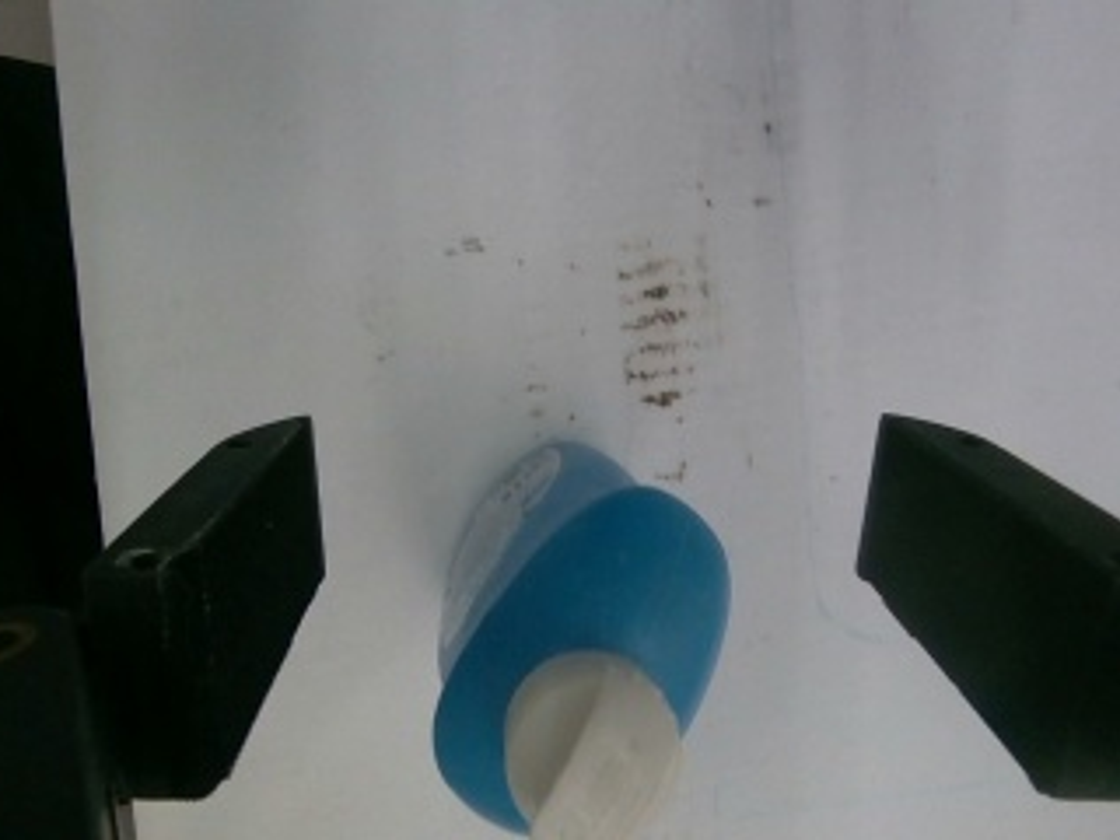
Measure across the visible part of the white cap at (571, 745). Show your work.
Physical size ~ 3.2 cm
Edge pixels: (505, 745), (680, 745)
Apparent size = 680 - 505 = 175 px
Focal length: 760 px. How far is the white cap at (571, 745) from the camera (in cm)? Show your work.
Distance = focal length * physical size / apparent size = 760 * 3.2 / 175 = 13.9 cm
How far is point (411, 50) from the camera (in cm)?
31.4
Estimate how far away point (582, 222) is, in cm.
32.2
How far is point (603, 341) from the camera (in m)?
0.324
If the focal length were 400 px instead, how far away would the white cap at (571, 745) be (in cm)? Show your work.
Distance = focal length * physical size / apparent size = 400 * 3.2 / 175 = 7.3 cm
